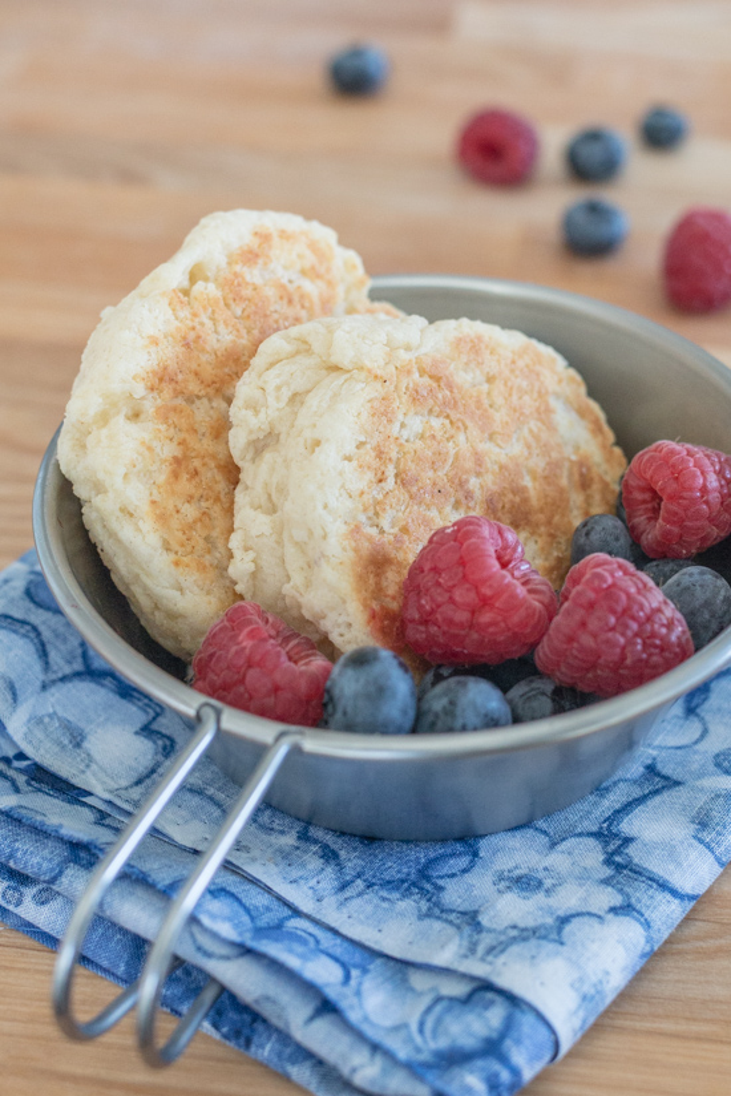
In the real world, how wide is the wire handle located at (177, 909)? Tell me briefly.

Around 0.9 inches across.

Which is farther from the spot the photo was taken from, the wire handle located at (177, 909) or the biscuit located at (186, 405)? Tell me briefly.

The more distant is the biscuit.

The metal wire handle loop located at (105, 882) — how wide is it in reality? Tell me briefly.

Approximately 0.9 inches.

